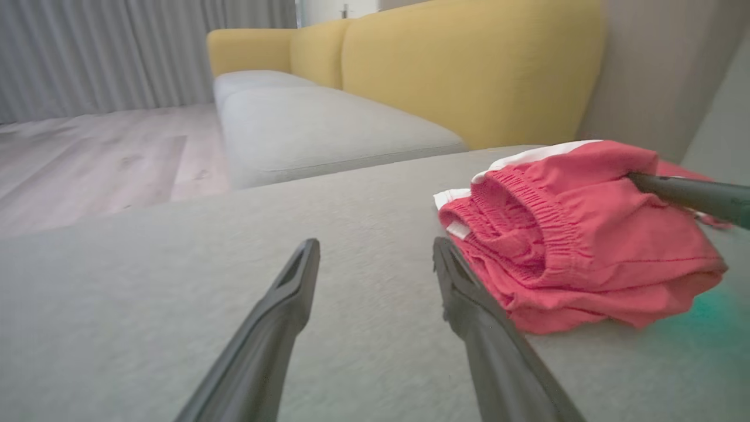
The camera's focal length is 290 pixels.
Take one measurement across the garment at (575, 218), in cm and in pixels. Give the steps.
Real size ≈ 13.2 cm
Endpoints: (553, 146), (605, 317)
Size in pixels = √((605 − 553)² + (317 − 146)²) = 179 px
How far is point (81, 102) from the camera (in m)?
2.576
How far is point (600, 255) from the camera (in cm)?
17.3
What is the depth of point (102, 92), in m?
2.619
